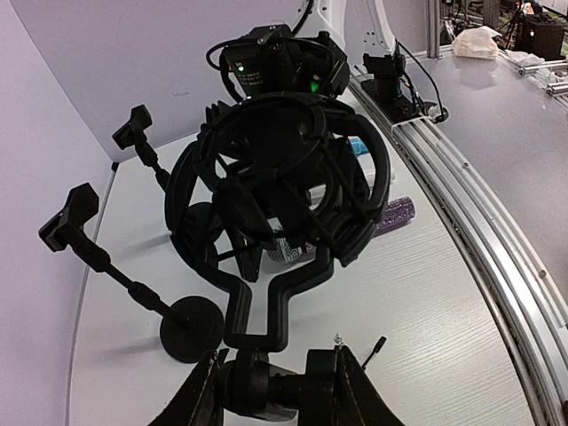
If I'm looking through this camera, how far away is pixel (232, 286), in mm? 101mm
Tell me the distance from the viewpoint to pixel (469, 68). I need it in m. 0.692m
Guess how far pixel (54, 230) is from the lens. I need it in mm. 227mm
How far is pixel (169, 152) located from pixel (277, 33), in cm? 61.6cm
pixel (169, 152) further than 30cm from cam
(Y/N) Y
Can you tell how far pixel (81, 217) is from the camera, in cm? 25.9cm
